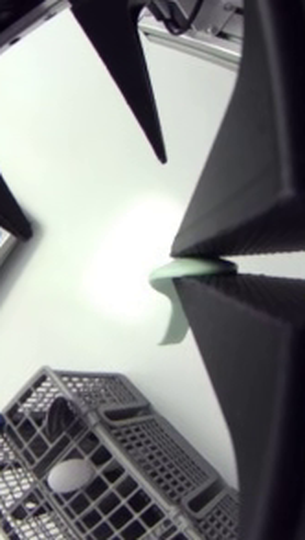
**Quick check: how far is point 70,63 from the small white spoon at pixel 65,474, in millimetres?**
541 mm

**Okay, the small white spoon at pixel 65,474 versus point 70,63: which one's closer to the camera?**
the small white spoon at pixel 65,474

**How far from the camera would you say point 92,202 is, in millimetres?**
481 mm

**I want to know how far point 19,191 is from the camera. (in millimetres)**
543 mm

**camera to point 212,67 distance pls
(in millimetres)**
447 mm

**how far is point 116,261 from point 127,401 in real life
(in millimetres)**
155 mm

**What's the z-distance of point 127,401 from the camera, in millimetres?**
363 mm

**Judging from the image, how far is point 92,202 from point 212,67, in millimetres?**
218 mm

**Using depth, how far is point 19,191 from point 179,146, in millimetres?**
236 mm

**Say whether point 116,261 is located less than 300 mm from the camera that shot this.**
no

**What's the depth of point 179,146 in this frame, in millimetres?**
445 mm

